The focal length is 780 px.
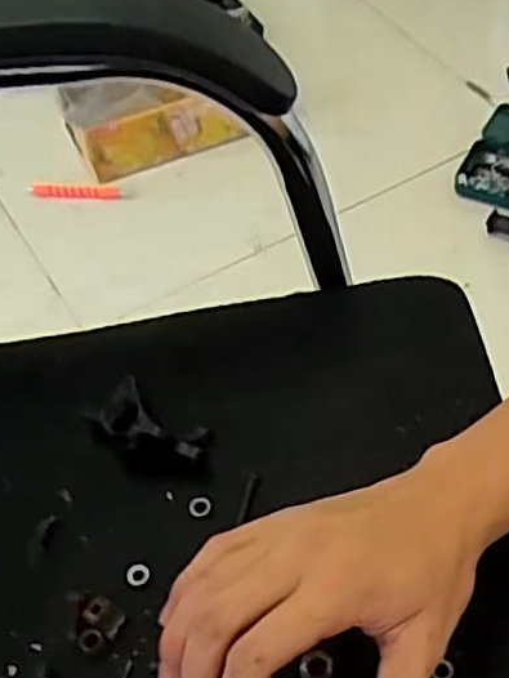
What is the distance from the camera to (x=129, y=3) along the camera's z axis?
0.397 meters

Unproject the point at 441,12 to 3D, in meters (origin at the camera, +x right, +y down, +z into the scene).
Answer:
(0.365, -0.610, 1.584)

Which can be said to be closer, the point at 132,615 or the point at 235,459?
the point at 132,615

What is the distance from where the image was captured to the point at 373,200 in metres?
1.254

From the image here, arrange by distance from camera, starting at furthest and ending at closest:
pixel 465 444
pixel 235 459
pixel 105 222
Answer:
pixel 105 222 > pixel 235 459 > pixel 465 444

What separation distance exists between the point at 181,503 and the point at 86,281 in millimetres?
788

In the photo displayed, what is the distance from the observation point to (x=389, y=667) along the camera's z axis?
0.934 ft

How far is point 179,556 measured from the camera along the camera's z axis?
0.434 meters

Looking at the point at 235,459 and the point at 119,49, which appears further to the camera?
the point at 235,459

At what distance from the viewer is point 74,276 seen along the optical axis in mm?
1205

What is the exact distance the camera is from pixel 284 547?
30.9 cm

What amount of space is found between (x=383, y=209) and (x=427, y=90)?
31.3cm

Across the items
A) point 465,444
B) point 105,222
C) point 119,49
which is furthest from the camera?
point 105,222

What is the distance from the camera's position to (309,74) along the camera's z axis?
1.368 metres

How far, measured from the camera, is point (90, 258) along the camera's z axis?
4.028 ft

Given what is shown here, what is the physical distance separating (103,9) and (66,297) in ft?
2.693

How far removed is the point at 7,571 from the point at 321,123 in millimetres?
1063

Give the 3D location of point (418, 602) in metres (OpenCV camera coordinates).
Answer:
(0.065, 0.105, 0.294)

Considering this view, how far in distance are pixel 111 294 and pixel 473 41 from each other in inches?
33.44

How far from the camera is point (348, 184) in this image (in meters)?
1.410

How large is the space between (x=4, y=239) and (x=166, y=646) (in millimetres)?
1010

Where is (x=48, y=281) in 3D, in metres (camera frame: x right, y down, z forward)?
(-0.285, -0.072, 1.199)
